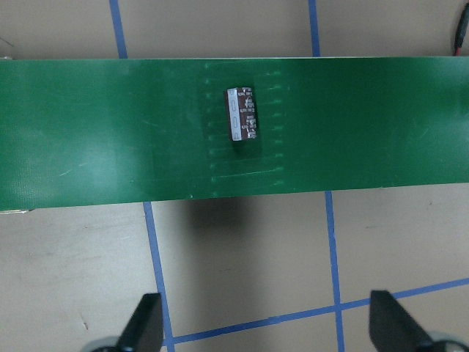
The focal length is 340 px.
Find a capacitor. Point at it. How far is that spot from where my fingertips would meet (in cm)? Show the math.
Where the fingertips would meet: pixel (262, 298), depth ≈ 16.0 cm
Capacitor: pixel (241, 114), depth ≈ 35.8 cm
Ahead = object depth - fingertip depth = 35.8 - 16.0 = 19.8 cm
Right of the fingertips ≈ -0.8 cm
Down from the fingertips ≈ -12.2 cm
Straight-line distance = √(ahead² + right² + down²) = √(19.8² + (-0.8)² + (-12.2)²) = 23.3 cm
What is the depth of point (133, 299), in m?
0.448
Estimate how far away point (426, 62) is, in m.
0.391
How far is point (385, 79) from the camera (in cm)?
38.7
